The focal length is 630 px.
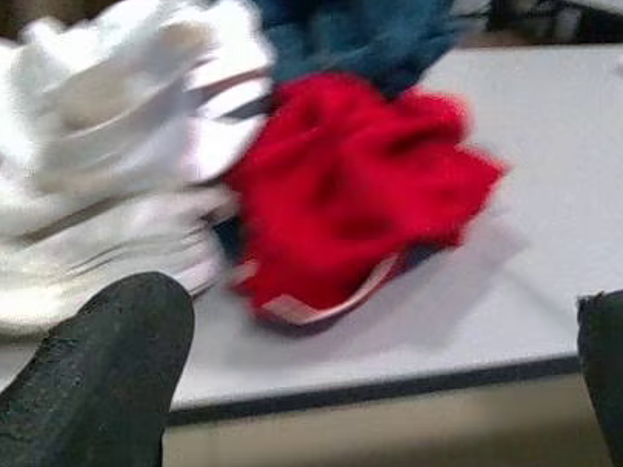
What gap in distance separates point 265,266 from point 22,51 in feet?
0.829

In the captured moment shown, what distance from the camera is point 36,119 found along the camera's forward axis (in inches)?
13.47

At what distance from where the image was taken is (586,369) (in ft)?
0.312

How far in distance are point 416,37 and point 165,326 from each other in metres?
0.441

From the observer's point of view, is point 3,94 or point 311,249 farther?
point 3,94

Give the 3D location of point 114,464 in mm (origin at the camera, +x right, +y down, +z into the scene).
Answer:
(-23, 27, 71)

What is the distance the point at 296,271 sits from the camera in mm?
304

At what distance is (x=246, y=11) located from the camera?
0.508 metres

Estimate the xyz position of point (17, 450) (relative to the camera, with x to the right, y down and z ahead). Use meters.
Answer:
(-0.028, 0.021, 0.059)

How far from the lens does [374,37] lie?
47.3 centimetres

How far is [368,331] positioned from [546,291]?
11.6 centimetres

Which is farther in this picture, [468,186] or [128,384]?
[468,186]

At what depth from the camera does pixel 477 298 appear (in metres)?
0.344

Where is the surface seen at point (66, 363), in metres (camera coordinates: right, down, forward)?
(-0.027, 0.015, 0.070)

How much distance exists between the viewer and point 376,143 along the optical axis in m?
0.351

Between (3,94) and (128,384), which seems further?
(3,94)

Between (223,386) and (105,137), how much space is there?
13.4 centimetres

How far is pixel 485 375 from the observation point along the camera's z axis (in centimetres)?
29.3

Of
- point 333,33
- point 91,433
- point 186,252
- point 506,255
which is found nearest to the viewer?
point 91,433

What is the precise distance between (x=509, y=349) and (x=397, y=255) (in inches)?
2.87

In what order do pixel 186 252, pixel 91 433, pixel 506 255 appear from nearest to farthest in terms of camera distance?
pixel 91 433 < pixel 186 252 < pixel 506 255

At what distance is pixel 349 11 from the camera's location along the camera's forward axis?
49.2 cm
